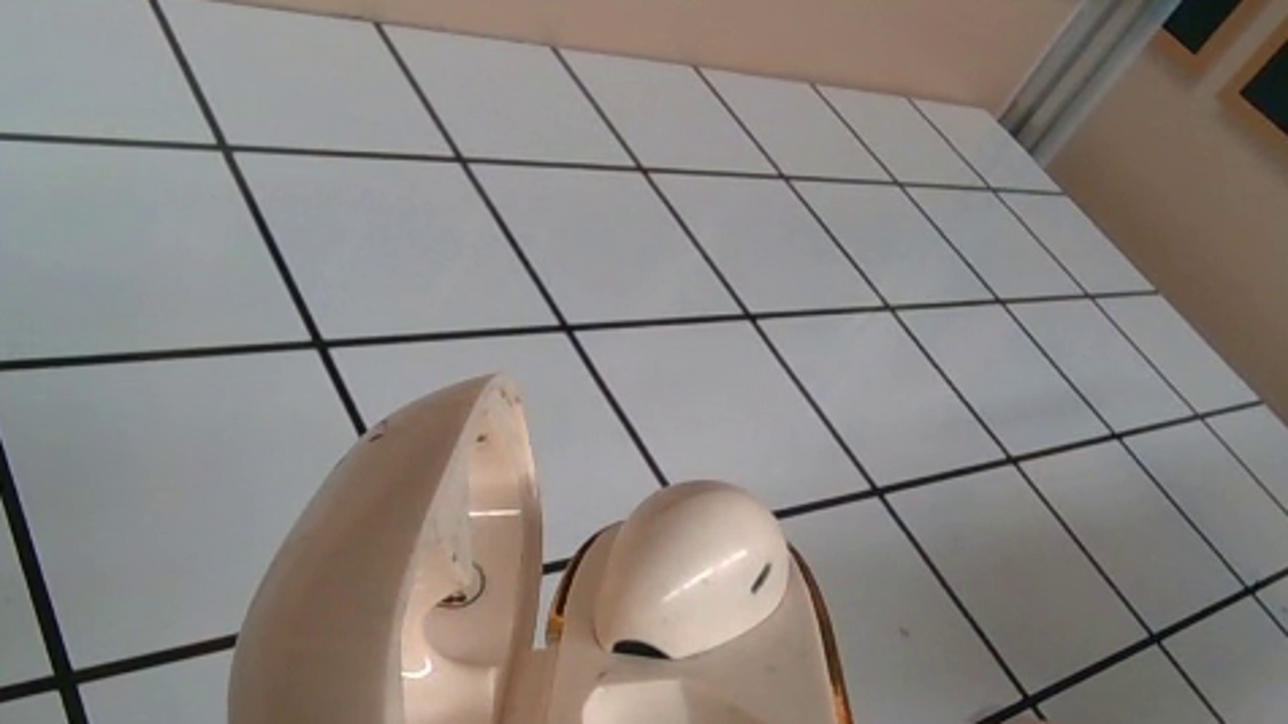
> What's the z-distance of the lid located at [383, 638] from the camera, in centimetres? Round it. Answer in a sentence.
Along the camera's viewing axis, the lid located at [383, 638] is 6 centimetres out.
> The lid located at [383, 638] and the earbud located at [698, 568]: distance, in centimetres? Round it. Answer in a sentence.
The real-world distance between the lid located at [383, 638] and the earbud located at [698, 568] is approximately 3 centimetres.
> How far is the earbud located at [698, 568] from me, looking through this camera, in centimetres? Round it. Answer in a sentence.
The camera sees the earbud located at [698, 568] at a depth of 9 centimetres.
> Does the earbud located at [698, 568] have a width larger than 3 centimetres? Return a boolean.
False
